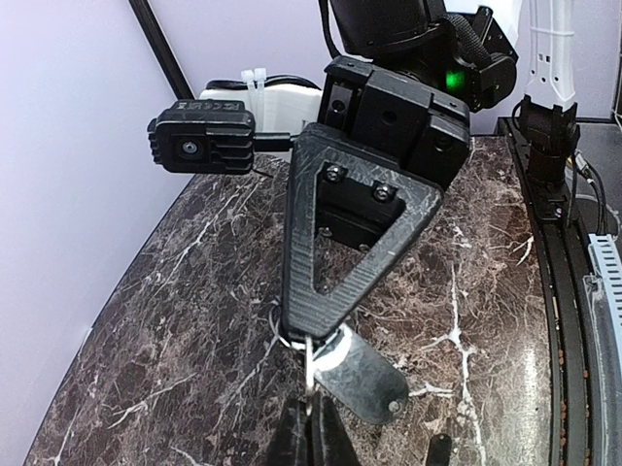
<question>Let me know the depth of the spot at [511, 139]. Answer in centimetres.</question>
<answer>Approximately 53.3 cm.</answer>
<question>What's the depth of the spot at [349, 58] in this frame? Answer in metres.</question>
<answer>Approximately 0.126 m.</answer>
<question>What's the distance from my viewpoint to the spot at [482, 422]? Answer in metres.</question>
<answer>Approximately 0.258 m.</answer>
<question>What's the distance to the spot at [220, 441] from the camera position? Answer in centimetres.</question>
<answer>Approximately 32.5 cm.</answer>
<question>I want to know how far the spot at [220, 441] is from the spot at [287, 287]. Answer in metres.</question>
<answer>Approximately 0.320 m.</answer>
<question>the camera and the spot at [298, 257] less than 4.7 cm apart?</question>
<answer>No.</answer>
